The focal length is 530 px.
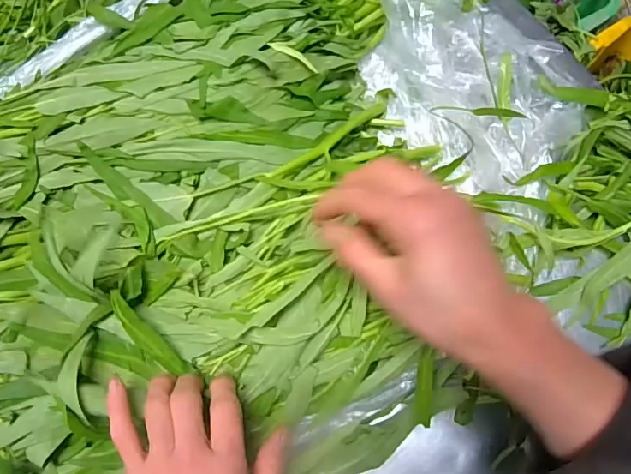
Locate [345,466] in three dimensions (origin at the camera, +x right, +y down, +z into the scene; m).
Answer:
(0.024, 0.185, 0.399)

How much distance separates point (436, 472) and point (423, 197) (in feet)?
0.895

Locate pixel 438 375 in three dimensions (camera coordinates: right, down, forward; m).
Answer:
(0.102, 0.113, 0.417)

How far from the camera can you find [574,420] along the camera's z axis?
0.256 m

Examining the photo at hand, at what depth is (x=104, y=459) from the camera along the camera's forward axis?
0.331 meters

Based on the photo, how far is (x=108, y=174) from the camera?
1.330ft

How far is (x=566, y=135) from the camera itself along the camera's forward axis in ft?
1.515

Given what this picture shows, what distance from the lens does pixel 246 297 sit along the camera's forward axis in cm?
38.9

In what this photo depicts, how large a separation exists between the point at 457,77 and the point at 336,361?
285 millimetres

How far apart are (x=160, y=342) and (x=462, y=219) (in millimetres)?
220

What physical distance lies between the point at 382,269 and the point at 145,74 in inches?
11.10

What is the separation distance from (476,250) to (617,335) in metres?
0.289

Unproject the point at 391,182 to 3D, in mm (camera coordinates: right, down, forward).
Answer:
(42, -31, 290)

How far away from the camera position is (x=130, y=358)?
13.94 inches

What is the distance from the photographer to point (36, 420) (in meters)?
0.302

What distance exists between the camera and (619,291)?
18.25 inches

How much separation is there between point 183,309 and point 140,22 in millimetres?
274

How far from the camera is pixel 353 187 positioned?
302 mm
